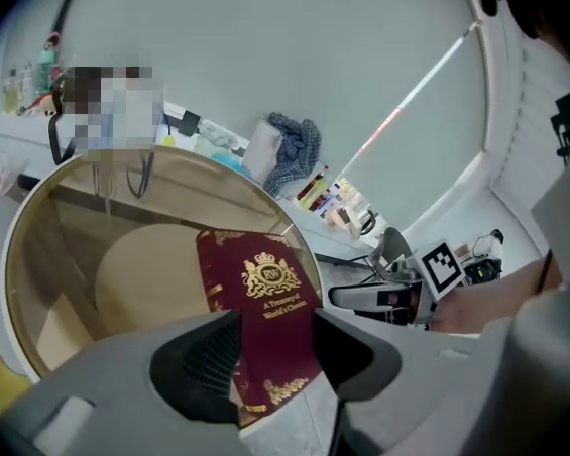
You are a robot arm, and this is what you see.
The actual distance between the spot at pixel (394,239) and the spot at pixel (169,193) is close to 165.6 centimeters.
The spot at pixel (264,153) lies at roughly 60.1 centimeters from the camera.
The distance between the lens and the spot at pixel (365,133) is 75.6 centimeters.
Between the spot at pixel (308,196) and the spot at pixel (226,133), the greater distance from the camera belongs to the spot at pixel (308,196).
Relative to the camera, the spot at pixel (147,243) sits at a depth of 38.4 centimeters.
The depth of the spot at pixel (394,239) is 123.3 centimeters.
